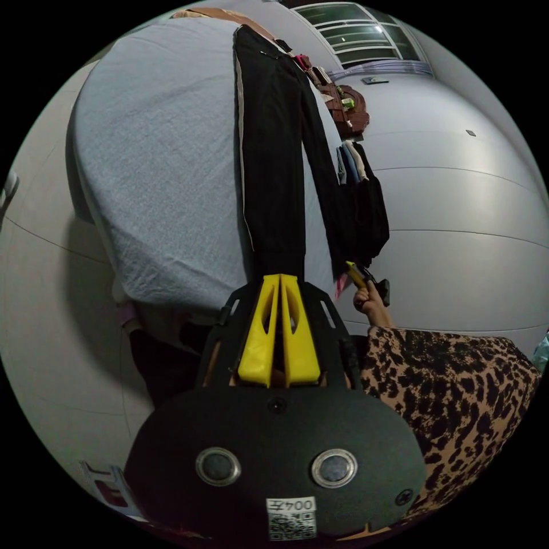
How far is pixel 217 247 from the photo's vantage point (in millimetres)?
276

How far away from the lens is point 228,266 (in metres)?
0.298

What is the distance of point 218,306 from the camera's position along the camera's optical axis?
0.283 metres

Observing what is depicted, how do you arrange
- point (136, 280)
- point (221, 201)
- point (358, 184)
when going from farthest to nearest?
point (358, 184)
point (221, 201)
point (136, 280)

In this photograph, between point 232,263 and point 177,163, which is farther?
point 232,263

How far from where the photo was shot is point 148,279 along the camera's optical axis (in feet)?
0.633

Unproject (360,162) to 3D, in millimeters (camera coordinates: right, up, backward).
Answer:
(509, 727, -753)

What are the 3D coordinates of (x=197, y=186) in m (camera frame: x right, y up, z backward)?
(-0.137, 0.161, -0.227)

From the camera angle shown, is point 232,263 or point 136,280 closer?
point 136,280

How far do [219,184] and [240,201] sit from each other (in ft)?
0.195

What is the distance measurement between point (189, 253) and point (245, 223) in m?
0.144

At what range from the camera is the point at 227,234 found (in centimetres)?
29.2

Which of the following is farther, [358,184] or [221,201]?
[358,184]

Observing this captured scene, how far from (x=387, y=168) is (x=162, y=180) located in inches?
64.77

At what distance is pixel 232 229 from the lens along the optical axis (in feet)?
0.987

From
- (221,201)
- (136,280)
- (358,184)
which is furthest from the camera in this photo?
(358,184)

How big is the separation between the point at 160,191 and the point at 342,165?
1.038m

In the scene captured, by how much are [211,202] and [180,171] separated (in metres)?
0.079

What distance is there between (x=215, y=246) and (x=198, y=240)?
0.036 meters

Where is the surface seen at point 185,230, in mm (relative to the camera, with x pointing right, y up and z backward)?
(-146, 78, -223)

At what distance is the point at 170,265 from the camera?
0.209 meters

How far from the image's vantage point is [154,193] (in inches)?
6.75

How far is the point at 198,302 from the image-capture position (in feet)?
0.838
